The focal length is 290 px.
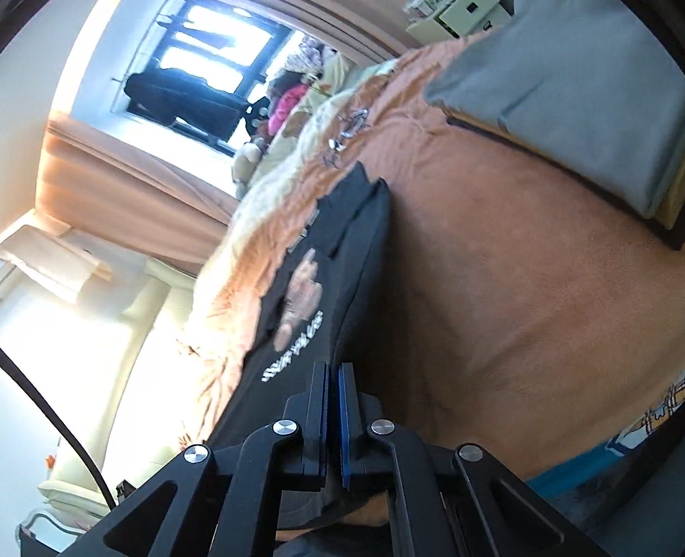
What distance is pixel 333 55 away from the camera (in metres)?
1.26

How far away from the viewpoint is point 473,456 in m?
0.06

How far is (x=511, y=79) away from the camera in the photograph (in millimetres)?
201

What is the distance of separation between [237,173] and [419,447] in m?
1.98

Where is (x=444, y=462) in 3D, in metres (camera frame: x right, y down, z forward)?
(0.029, 0.050, 0.065)

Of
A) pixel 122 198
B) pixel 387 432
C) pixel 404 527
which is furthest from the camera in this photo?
pixel 122 198

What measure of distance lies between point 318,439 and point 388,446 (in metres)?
0.02

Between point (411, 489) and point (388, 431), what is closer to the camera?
point (411, 489)

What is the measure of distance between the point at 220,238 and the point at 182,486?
1945mm

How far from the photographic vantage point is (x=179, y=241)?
1.80 meters

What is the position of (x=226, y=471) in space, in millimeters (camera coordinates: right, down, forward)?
(-31, 51, 60)

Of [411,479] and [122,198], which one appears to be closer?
[411,479]

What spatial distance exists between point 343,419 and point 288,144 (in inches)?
70.71

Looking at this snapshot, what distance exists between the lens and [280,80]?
1.51m

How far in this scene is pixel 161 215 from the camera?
1635mm

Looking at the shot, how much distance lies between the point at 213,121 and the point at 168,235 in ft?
3.10

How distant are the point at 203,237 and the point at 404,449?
2001mm

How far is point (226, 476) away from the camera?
0.06 meters

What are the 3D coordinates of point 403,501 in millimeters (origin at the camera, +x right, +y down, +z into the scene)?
(14, 48, 49)

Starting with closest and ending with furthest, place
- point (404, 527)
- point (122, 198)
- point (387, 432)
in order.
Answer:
point (404, 527) < point (387, 432) < point (122, 198)

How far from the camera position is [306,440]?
0.239 ft

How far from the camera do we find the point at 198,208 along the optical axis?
1.72m
